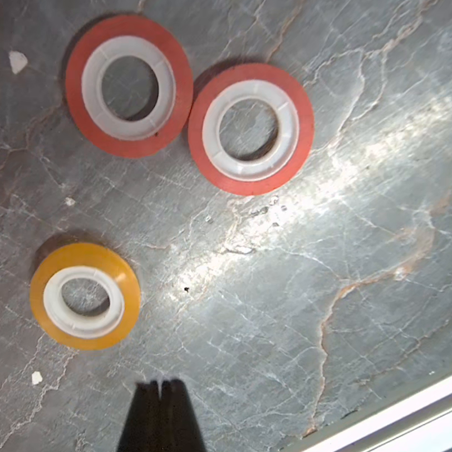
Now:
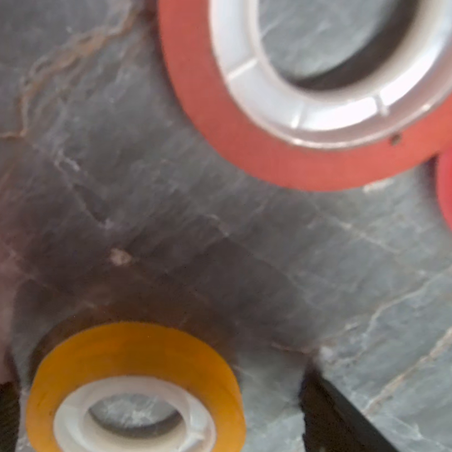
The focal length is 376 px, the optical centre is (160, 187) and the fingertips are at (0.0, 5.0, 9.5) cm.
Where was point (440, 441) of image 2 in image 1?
[253, 305]
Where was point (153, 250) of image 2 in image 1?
[83, 196]
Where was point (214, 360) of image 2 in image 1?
[118, 253]
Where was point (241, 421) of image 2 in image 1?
[135, 286]
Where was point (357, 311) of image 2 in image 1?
[181, 222]
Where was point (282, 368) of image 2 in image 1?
[155, 260]
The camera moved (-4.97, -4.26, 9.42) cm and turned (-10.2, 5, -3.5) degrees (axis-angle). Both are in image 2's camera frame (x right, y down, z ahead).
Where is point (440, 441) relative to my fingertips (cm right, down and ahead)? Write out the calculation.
In image 1: (253, 305)
Lens distortion: small
Corrected for the turn = (253, 305) rotated by (10.2, -5, 3.5) degrees = (211, 237)
Disparity in x = 211 - 440 = -229 px
Pixels from centre = 211 - 160 = 51 px
Depth = (focal length * move right - pixels from centre * move ahead) / disparity = (376 * (-4.97) - 51 * 9.42) / (-229) = (-1868.72 - 480.42) / (-229) = -2349.14 / (-229) = 10.3 cm
Right of the camera ≈ 7.7 cm
Down from the camera ≈ 6.5 cm
From the fingertips = (right, down, depth) - fingertips = (7.7, 6.5, 10.3) - (0.0, 5.0, 9.5) = (7.7, 1.5, 0.8) cm
Between the fingers? no
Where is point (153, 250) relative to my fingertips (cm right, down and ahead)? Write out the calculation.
In image 1: (83, 196)
Lens distortion: small
Corrected for the turn = (83, 196) rotated by (10.2, -5, 3.5) degrees = (48, 122)
Disparity in y = 122 - 250 = -128 px
Pixels from centre = 122 - 187 = -65 px
Depth = (focal length * move down - pixels from centre * move ahead) / disparity = (376 * (-4.26) - (-65) * 9.42) / (-128) = (-1601.76 - (-612.3)) / (-128) = -989.46 / (-128) = 7.7 cm
Right of the camera = (x - centre x) * depth / focal length = (153 - 160) * 7.7 / 376 = -0.1 cm
Down from the camera = (y - centre y) * depth / focal length = (250 - 187) * 7.7 / 376 = 1.3 cm
From the fingertips = (right, down, depth) - fingertips = (-0.1, 1.3, 7.7) - (0.0, 5.0, 9.5) = (-0.1, -3.7, -1.8) cm
Between the fingers? no
